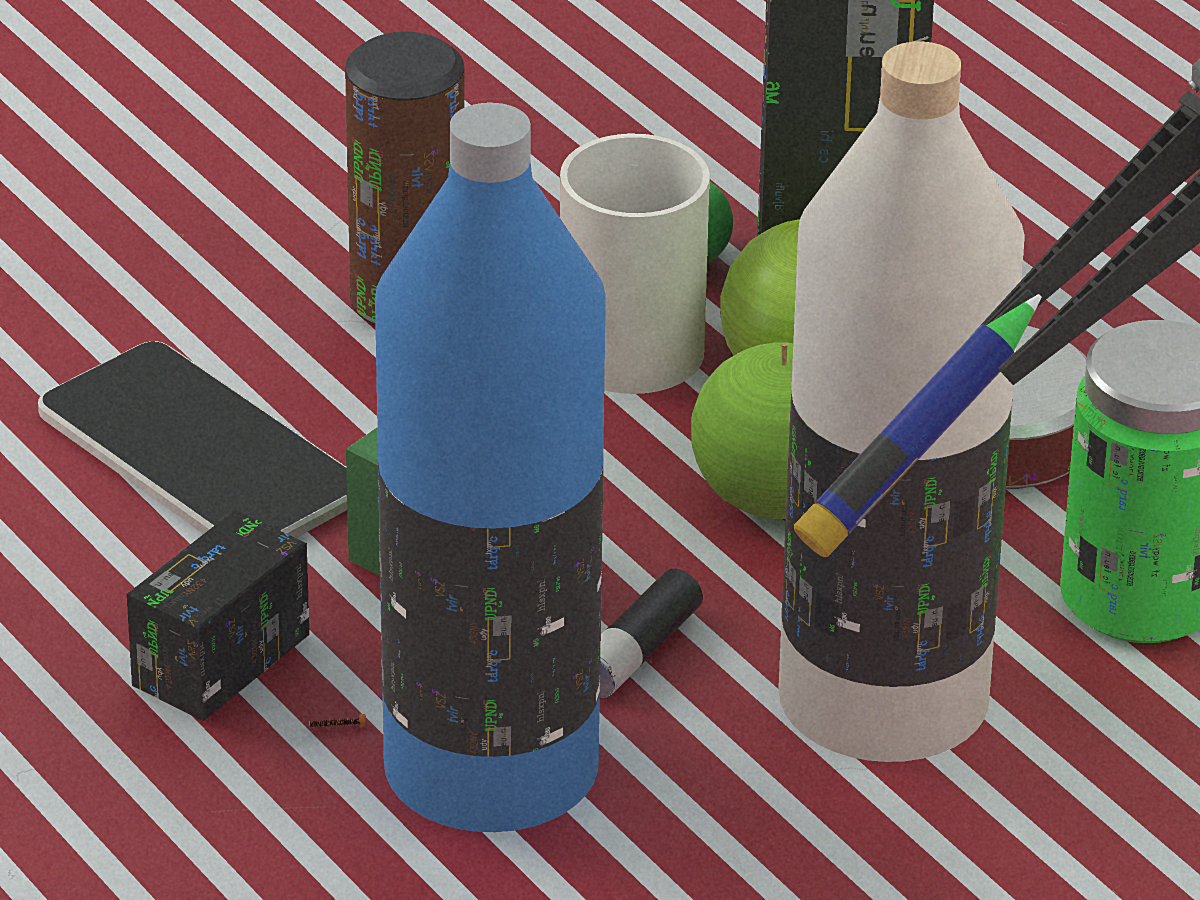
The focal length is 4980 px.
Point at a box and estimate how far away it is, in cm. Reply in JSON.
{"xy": [218, 614], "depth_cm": 203.3}
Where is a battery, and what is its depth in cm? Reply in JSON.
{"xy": [646, 626], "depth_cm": 207.8}
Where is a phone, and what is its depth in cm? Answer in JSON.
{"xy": [196, 442], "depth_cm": 219.4}
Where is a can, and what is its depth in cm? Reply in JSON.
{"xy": [395, 146], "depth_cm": 221.0}
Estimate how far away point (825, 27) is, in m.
2.19
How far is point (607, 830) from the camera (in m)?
2.00
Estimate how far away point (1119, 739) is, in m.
2.05
